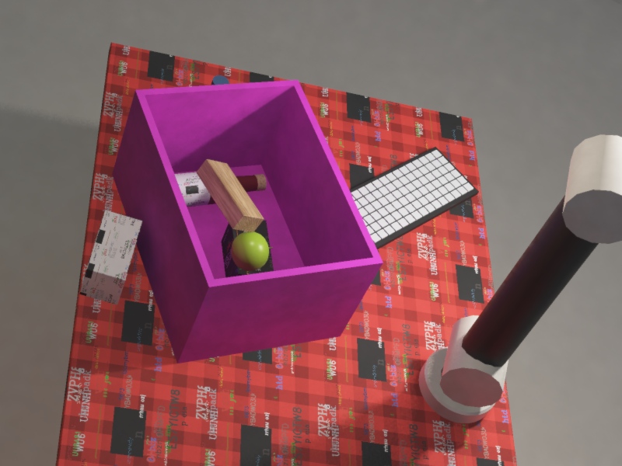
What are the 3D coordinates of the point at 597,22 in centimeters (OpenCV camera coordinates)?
(101.3, -74.6, 437.4)

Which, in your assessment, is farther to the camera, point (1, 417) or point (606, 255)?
point (606, 255)

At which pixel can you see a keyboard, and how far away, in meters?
(410, 196), 2.375 meters

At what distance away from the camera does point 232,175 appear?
208.4 cm

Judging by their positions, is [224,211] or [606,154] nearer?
[606,154]

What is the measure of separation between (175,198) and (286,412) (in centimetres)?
39.5

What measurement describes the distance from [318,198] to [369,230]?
194mm

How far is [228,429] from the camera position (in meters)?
1.962

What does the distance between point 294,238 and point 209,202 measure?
167 mm

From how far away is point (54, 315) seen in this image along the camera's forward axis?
2971mm

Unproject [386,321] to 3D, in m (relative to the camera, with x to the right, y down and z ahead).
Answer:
(0.134, 0.158, 2.191)

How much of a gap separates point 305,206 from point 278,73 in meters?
1.608

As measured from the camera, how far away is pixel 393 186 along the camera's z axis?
2.377 metres

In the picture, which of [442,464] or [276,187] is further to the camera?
[276,187]

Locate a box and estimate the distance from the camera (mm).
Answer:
(110,257), 2007 mm

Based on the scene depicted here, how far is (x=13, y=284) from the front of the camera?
299.0 centimetres

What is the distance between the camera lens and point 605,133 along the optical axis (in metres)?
4.009

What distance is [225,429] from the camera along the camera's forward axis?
77.23 inches

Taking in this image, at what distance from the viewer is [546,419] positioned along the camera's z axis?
10.585 ft
